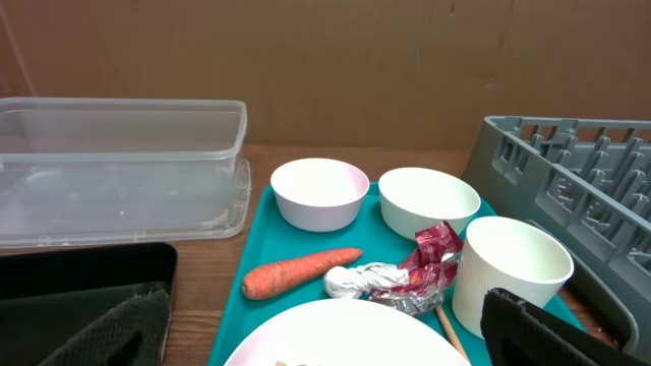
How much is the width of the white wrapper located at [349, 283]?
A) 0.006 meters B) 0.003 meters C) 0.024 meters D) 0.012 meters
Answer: C
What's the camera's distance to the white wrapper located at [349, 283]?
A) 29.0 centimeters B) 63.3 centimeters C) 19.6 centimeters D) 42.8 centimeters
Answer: A
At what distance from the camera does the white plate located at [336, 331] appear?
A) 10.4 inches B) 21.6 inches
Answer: A
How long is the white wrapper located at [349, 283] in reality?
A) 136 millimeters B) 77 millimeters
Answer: B
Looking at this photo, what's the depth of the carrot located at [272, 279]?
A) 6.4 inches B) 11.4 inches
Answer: B
